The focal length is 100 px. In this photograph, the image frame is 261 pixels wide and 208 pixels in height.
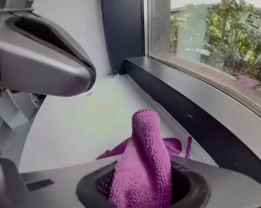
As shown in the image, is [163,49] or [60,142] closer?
[60,142]

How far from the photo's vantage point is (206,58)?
5.47 inches

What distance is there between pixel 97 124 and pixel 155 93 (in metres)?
0.120

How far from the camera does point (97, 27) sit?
0.248 m

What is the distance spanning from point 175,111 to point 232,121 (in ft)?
0.259

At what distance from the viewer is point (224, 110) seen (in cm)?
7.7

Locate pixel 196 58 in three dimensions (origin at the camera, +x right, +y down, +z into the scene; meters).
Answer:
(0.134, -0.097, 0.159)

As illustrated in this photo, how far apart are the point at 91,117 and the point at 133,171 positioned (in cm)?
14.8

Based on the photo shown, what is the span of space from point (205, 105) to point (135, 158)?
0.307 feet

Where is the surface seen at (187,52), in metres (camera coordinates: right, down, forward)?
(0.124, -0.118, 0.177)

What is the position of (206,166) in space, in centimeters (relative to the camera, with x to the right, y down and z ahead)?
(5.6, 4.9, 5.2)

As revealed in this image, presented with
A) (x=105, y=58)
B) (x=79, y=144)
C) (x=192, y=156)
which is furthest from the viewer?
(x=105, y=58)

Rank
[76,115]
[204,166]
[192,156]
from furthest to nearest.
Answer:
[76,115]
[192,156]
[204,166]

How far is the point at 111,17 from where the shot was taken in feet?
0.691

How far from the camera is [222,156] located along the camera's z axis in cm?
6.8

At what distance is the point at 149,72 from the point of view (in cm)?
18.0

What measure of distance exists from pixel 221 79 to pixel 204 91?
0.190 feet

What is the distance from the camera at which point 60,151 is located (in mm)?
136

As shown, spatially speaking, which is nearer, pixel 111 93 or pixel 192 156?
pixel 192 156

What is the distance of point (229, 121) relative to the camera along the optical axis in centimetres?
6.4

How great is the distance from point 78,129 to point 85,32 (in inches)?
10.80

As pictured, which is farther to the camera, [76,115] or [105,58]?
[105,58]

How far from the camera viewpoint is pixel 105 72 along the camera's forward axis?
337 millimetres
